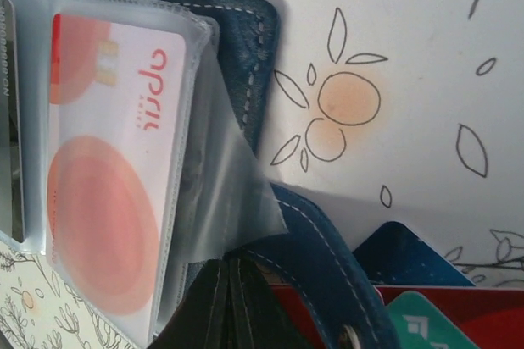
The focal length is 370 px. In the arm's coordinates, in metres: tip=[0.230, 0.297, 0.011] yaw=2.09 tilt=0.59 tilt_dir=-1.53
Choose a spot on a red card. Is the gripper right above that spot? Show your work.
Red card: at (506, 318)
Going straight down, the gripper lands at: (242, 271)
Gap right in the picture ≈ 0.057 m
Gap up in the picture ≈ 0.007 m, after correcting for the viewing angle (in raw pixels, the point is below the landing spot)
Picture right, in the arm's axes = (cos(yaw), sin(yaw)) = (cos(2.09), sin(2.09)) = (-0.496, 0.868)
Picture up, in the arm's axes = (-sin(yaw), cos(yaw)) = (-0.868, -0.496)
Move = gap right × picture right + gap up × picture up = 0.057 × (-0.496, 0.868) + 0.007 × (-0.868, -0.496) = (-0.034, 0.046) m
Target = tip + move = (0.230, 0.297) + (-0.034, 0.046) = (0.196, 0.343) m
Distance to move = √((-0.034)² + 0.046²) = 0.057 m
Lined up (within 0.02 m)? 0.057 ≥ 0.02, so no
